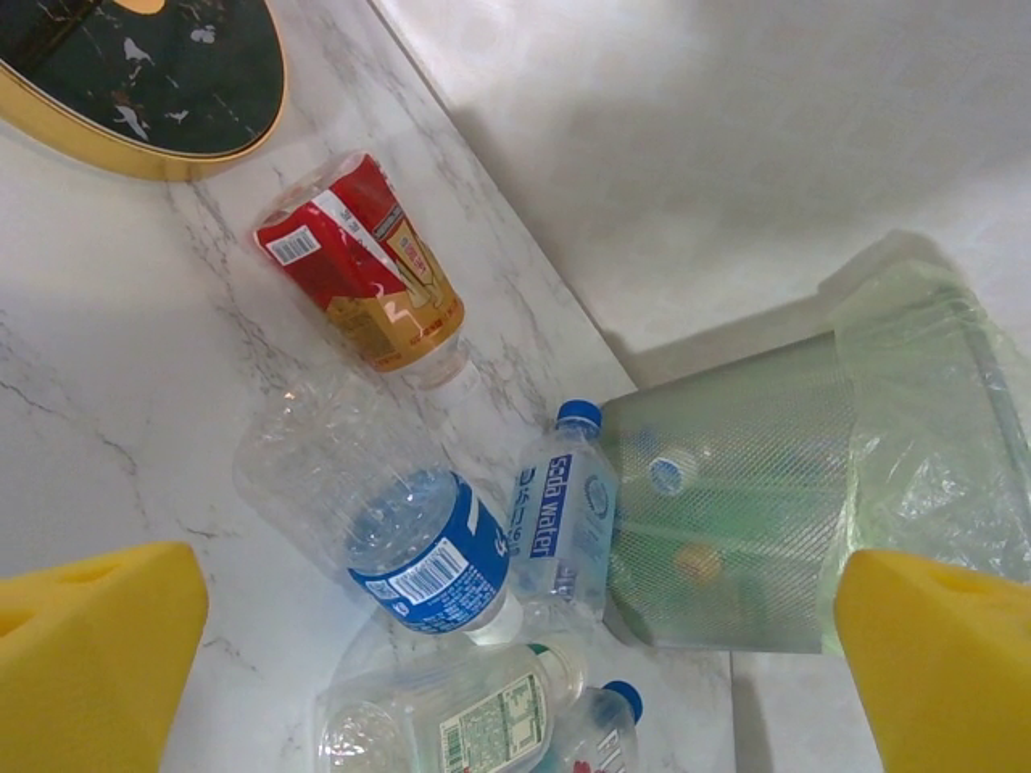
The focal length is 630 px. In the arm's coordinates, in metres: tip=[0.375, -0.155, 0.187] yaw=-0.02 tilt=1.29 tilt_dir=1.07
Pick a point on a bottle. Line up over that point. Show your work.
Bottle: pixel (474, 709)
Going straight down, the gripper lands: left of the image
Offset right in the image ≈ 0.147 m
Offset up in the image ≈ -0.012 m
Image right, in the arm's axes = (cos(yaw), sin(yaw)) = (cos(-0.02), sin(-0.02)) = (1.000, -0.020)
Image up, in the arm's axes = (-sin(yaw), cos(yaw)) = (0.020, 1.000)
Move = offset right × image right + offset up × image up = 0.147 × (1.000, -0.020) + (-0.012) × (0.020, 1.000) = (0.147, -0.015) m
New position = tip + move = (0.375, -0.155) + (0.147, -0.015) = (0.522, -0.170) m
Length of the move = √(0.147² + (-0.015)²) = 0.148 m
Lined up before the move (within 0.02 m)? 0.148 ≥ 0.02, so no
